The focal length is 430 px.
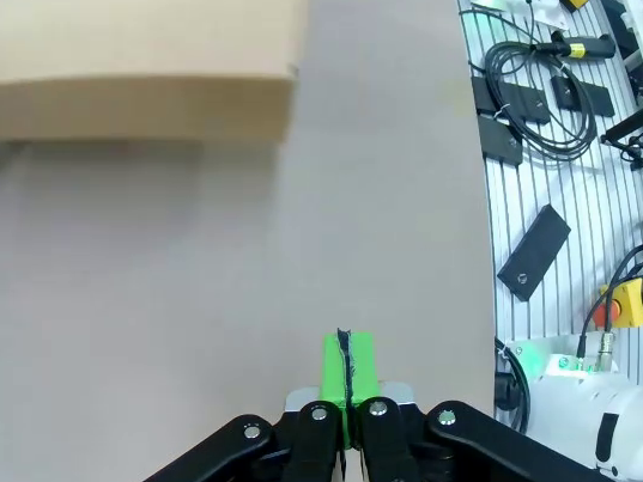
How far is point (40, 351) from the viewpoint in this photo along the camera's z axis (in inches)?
13.50

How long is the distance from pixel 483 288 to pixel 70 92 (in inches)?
16.03

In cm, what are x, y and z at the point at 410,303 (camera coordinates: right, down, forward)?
(8.6, 6.0, 41.2)

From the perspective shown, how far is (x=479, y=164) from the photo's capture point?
0.46 meters

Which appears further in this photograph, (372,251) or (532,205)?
(532,205)

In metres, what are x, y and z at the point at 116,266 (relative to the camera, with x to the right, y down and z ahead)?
(-0.189, 0.024, 0.371)

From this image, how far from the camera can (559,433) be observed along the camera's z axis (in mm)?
462

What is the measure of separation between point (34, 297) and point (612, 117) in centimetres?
95.7

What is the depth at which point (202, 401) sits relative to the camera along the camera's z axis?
0.36 m

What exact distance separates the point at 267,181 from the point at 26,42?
0.25 meters

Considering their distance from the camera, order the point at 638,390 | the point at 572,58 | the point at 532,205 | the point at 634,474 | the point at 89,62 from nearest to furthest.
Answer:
the point at 89,62 < the point at 634,474 < the point at 638,390 < the point at 532,205 < the point at 572,58

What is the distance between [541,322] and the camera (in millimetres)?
591

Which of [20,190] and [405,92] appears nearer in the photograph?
[20,190]

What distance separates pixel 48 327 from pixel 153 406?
126mm

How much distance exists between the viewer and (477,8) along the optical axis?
68.1 cm

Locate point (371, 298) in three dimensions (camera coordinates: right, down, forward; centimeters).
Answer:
(4.7, 5.4, 40.6)

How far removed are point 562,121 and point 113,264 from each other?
2.383 feet

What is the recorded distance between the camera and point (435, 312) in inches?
16.32

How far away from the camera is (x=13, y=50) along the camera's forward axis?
0.690 feet

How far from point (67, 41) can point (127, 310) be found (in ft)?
0.79

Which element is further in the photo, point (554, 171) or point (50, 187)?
point (554, 171)

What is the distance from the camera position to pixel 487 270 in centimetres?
43.3

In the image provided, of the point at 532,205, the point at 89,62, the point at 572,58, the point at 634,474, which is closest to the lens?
the point at 89,62
